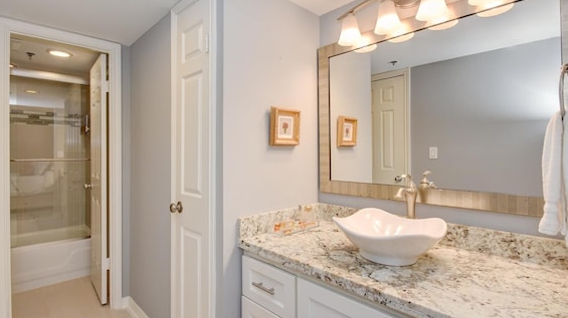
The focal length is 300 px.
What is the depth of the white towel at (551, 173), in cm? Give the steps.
Edge pixels: (554, 114), (553, 236)
True span: about 36.1 cm
Apparent span = sqrt((554 - 553)^2 + (236 - 114)^2) = 122 px
Distance = focal length * true span / apparent span = 300 * 36.1 / 122 = 88.8 cm
